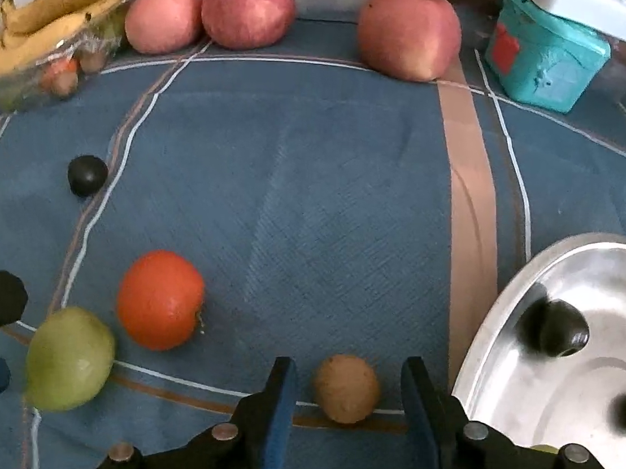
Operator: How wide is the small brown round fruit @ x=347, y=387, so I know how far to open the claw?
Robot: 2.4 cm
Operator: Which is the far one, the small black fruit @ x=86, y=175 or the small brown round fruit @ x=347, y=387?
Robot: The small black fruit
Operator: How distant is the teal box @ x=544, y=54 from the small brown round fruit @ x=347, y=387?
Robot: 25.5 cm
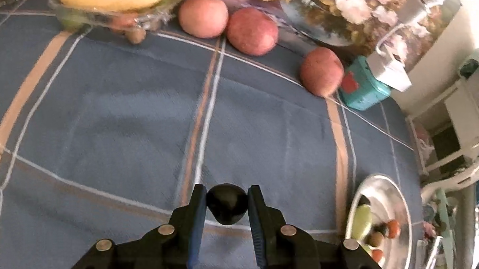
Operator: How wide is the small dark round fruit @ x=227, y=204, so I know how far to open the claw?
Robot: 2.4 cm
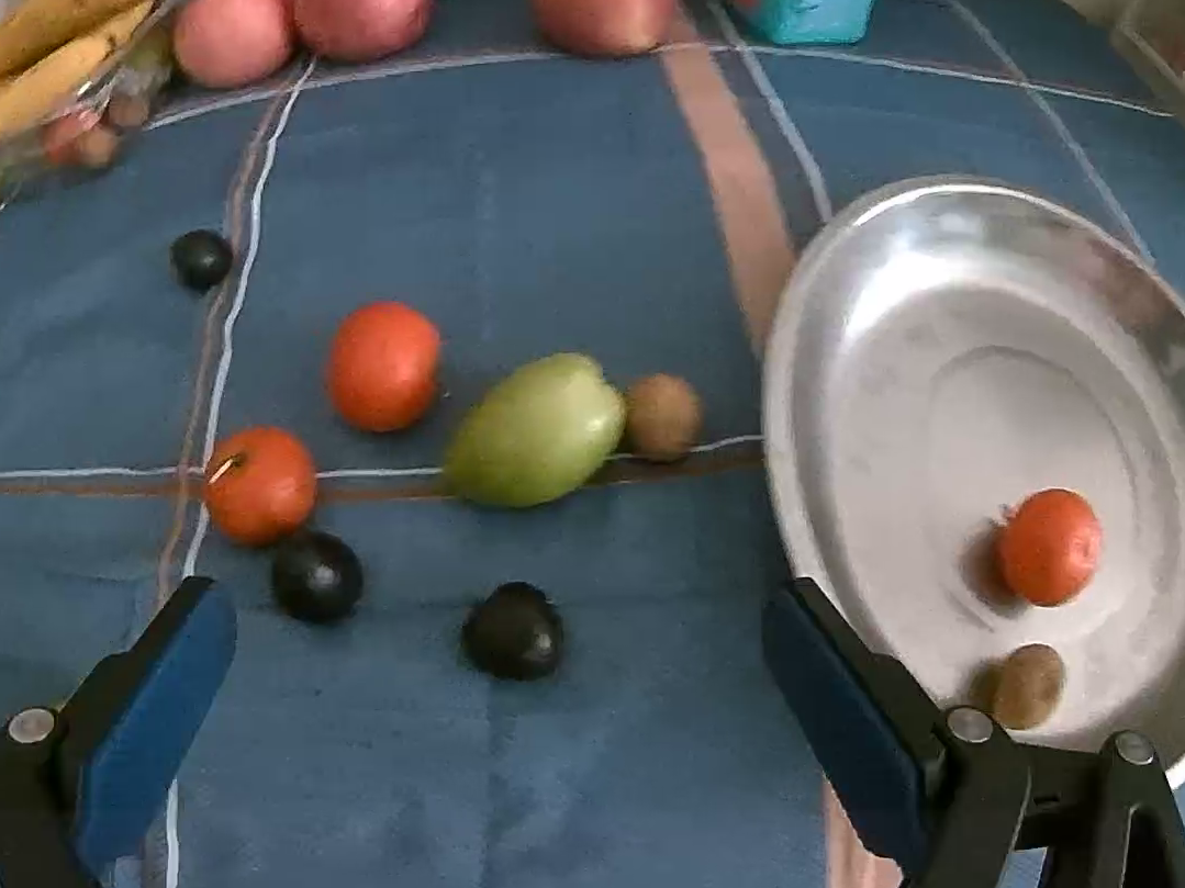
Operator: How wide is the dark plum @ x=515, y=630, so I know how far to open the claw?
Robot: 2.7 cm
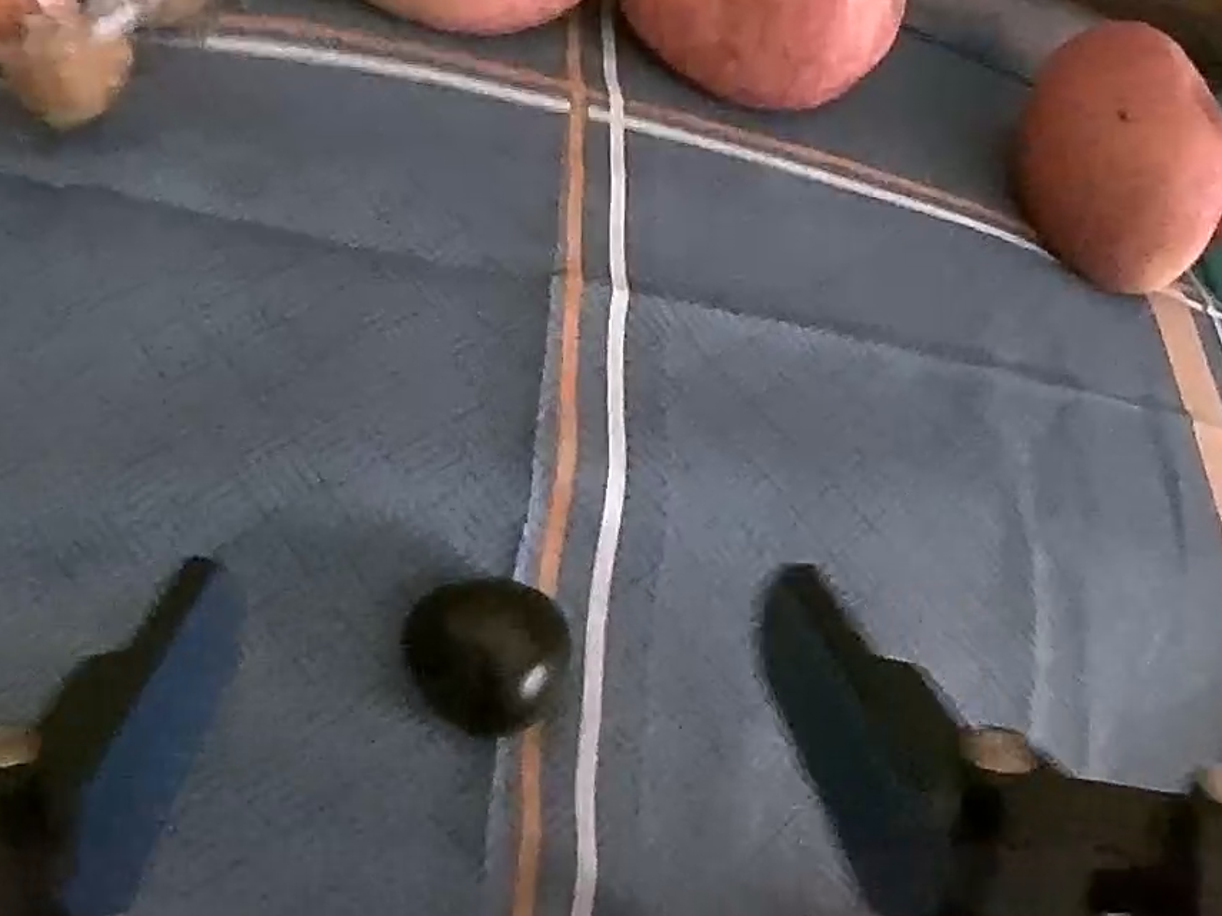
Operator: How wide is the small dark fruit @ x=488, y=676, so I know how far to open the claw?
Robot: 2.5 cm
